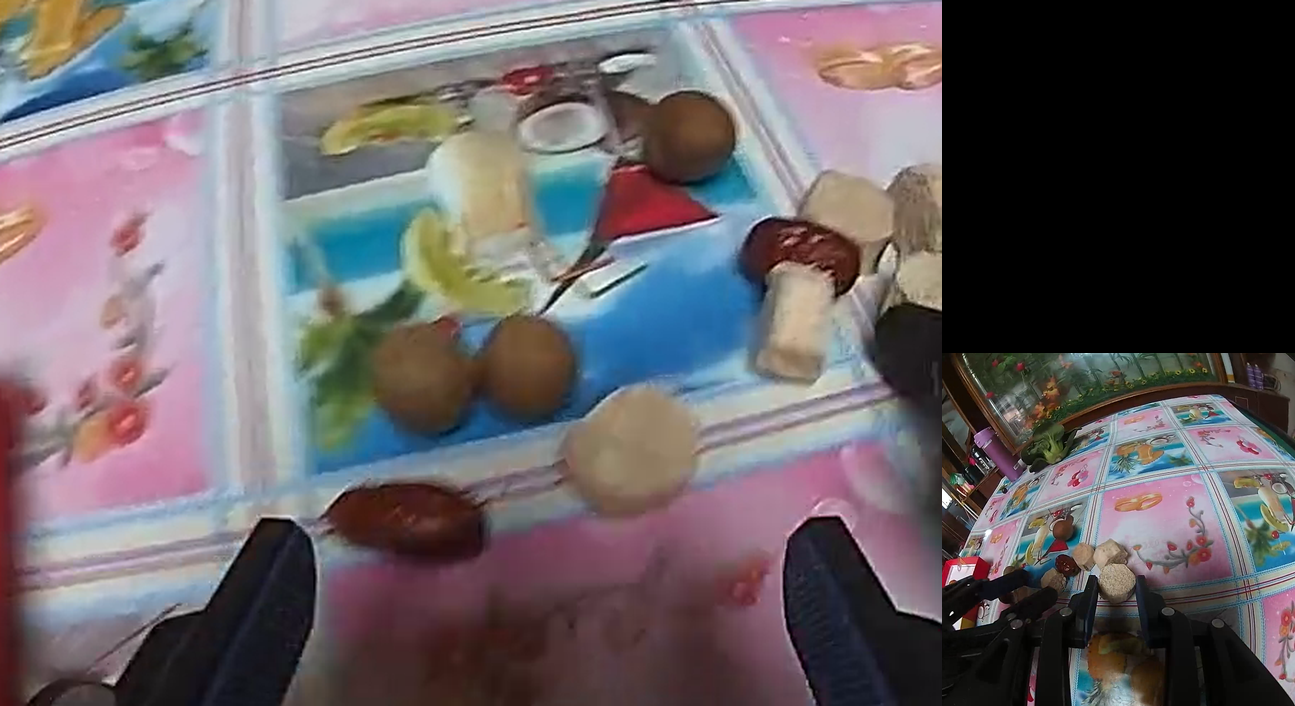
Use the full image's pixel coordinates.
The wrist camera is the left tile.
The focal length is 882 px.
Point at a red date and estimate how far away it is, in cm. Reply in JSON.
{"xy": [408, 520], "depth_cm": 16.1}
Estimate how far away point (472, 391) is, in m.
0.180
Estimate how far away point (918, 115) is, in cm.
25.0
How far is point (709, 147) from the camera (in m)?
0.215
